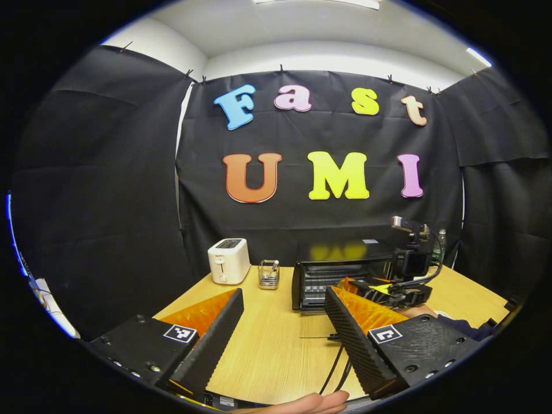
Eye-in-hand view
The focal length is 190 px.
<question>Of the spot at pixel (276, 296) and the spot at pixel (387, 133), which lies nearer to the camera?</question>
<answer>The spot at pixel (276, 296), it seems.</answer>
<question>Checking: how far is the white toaster at pixel (229, 260) from my camera right now?</question>
<answer>Roughly 595 mm from the viewpoint.</answer>
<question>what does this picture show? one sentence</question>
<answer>It shows a gripper's two jaws in front of a wooden table with a white toaster and a black appliance, backed by black curtains with big colorful letters.</answer>
<question>Give the depth of the spot at pixel (332, 178) relative to the camera.</question>
<answer>Maybe 889 mm.</answer>
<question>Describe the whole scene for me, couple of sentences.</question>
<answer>A fisheye view looks past two dark gripper jaws with orange parts and square markers toward a light wooden table. A white toaster, a small metal rack-like item and a black boxy appliance sit on the table, with other dark equipment to the right. Black curtains behind carry colorful letters spelling "Fast UMI", and part of a hand shows at the bottom edge.</answer>
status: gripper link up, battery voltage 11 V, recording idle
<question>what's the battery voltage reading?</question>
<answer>11 V</answer>
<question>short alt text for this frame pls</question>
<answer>Fisheye view of gripper over wooden table</answer>
